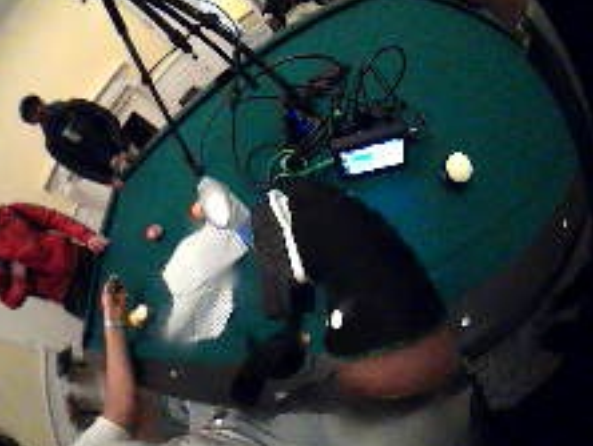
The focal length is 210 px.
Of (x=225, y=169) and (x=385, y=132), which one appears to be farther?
(x=225, y=169)

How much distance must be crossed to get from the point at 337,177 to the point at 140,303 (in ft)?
2.435

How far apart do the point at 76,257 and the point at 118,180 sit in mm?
629

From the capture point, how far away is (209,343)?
1.317 ft

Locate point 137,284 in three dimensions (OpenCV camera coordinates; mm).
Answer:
(-574, 244, 605)

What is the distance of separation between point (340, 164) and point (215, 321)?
0.426 m

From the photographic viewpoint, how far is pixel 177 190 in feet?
2.332

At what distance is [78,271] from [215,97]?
134.4 centimetres

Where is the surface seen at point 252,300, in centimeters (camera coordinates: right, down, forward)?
(-8.6, 16.3, 41.1)

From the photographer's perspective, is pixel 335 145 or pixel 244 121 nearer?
pixel 335 145

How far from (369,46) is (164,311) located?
106.3 cm

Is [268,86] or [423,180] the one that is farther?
[268,86]

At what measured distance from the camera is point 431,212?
34.3 centimetres

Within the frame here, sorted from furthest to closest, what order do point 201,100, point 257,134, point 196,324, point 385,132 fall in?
1. point 201,100
2. point 257,134
3. point 196,324
4. point 385,132

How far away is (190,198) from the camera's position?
649mm

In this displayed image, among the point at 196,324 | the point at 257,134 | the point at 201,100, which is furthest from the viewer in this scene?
the point at 201,100

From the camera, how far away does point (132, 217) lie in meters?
0.840

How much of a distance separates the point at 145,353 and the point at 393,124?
0.798 metres

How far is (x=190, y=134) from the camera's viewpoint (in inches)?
32.72

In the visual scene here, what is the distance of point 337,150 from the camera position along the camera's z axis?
342mm

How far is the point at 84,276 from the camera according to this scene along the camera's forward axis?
2.712 ft

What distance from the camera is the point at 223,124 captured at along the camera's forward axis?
0.736 meters

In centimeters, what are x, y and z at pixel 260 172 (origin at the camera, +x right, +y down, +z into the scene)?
(-9.4, -13.7, 53.9)
